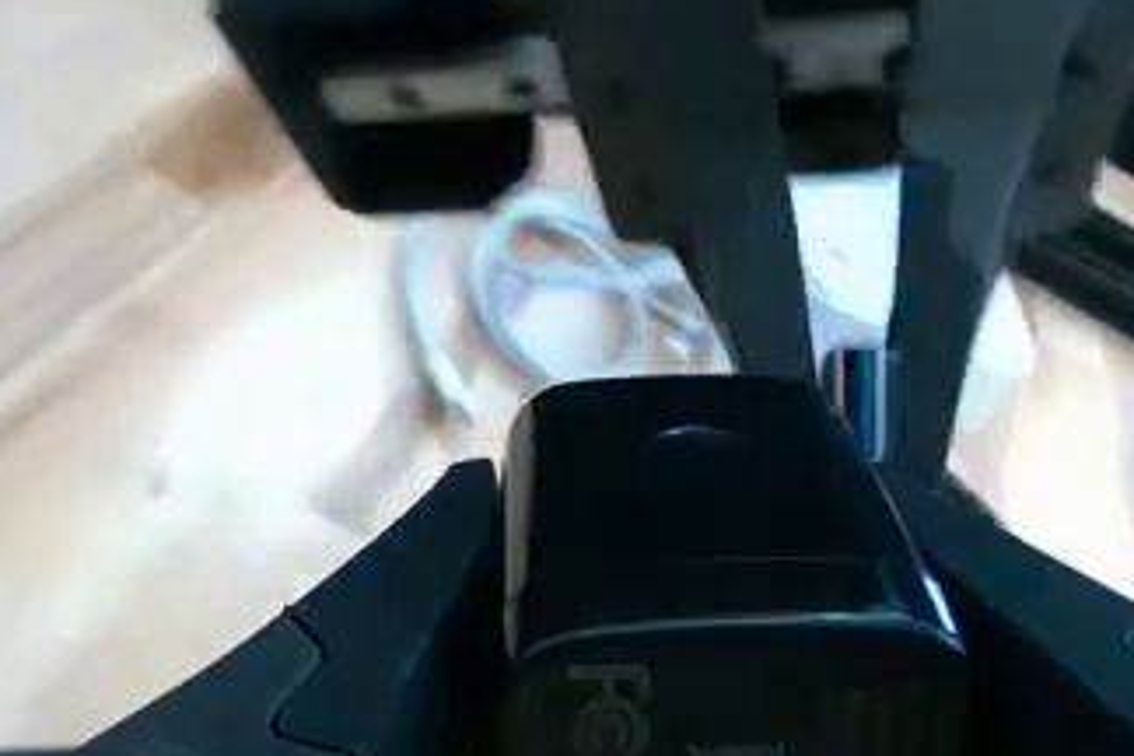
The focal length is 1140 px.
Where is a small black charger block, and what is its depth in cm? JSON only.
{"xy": [729, 621], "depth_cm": 7.3}
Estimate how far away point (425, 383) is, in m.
0.34
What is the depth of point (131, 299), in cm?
32.0
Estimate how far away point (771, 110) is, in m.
0.16
